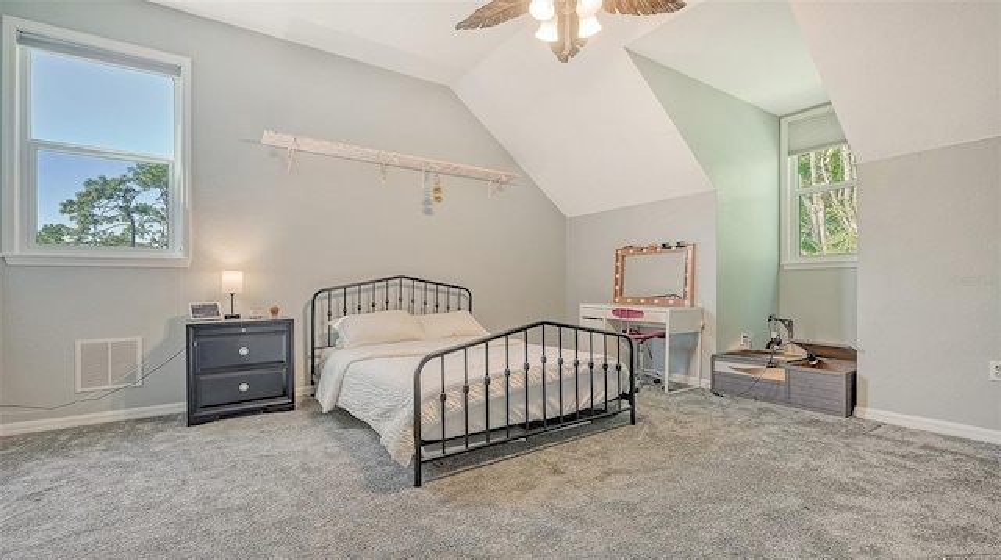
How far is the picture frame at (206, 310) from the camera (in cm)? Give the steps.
Opposite edges: (189, 311), (222, 310)
Physical size ≈ 24.6 cm
Size in the image = √((222 − 189)² + (311 − 310)²) = 33 px
Focal length ≈ 460 px
Distance from the camera = focal length × physical size ÷ size in the image = 460 × 24.6 ÷ 33 = 342.9 cm
